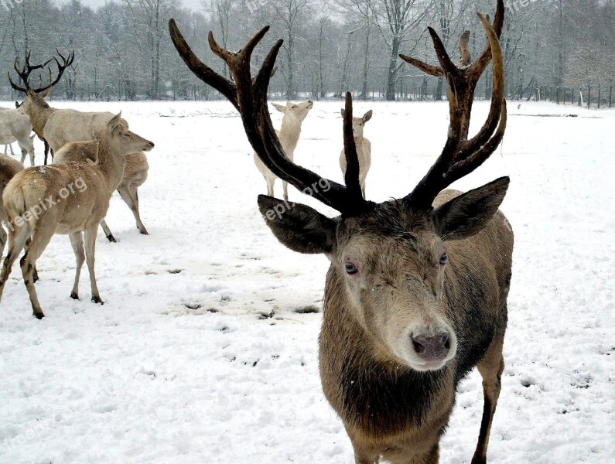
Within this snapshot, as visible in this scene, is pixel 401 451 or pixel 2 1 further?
pixel 2 1

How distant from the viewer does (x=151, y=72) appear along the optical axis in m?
60.6

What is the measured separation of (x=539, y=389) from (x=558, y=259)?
385cm

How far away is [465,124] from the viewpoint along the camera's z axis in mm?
3084

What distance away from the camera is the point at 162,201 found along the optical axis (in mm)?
12383

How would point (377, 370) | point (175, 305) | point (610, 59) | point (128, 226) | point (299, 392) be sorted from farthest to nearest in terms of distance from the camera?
point (610, 59), point (128, 226), point (175, 305), point (299, 392), point (377, 370)

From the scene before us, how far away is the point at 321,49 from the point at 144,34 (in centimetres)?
2239

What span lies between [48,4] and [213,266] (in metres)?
65.3

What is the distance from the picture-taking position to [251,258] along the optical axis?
829cm

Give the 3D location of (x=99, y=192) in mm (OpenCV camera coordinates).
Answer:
(-2830, -531, 6672)

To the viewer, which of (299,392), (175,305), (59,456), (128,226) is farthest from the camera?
(128,226)

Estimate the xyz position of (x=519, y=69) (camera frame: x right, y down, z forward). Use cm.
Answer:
(2704, -2077, 6256)

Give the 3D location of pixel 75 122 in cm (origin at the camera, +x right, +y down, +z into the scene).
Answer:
(-661, -312, 1398)

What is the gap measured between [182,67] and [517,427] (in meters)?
61.0

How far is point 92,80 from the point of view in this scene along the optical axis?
192 feet

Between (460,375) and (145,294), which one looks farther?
(145,294)

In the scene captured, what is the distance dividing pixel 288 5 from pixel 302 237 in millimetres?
52781

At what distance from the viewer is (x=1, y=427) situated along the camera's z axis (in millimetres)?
3734

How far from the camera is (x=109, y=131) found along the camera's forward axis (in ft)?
25.5

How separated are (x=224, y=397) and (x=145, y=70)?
62304 mm

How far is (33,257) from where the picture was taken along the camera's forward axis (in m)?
5.71

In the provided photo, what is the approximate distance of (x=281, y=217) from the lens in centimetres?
264

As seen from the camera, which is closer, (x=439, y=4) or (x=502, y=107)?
(x=502, y=107)
